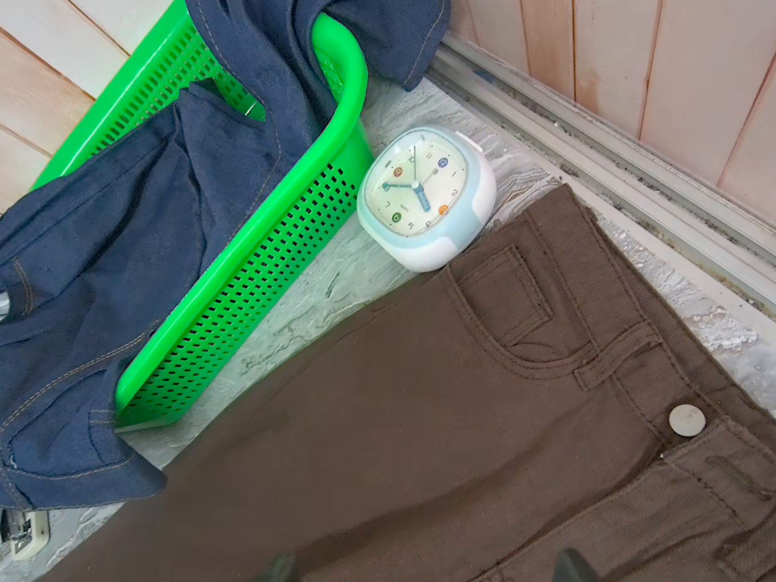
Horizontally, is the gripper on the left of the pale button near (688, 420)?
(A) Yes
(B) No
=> A
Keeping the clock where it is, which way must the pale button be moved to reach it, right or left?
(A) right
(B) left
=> B
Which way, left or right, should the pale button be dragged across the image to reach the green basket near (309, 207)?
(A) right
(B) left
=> B
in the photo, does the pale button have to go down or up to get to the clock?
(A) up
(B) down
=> A
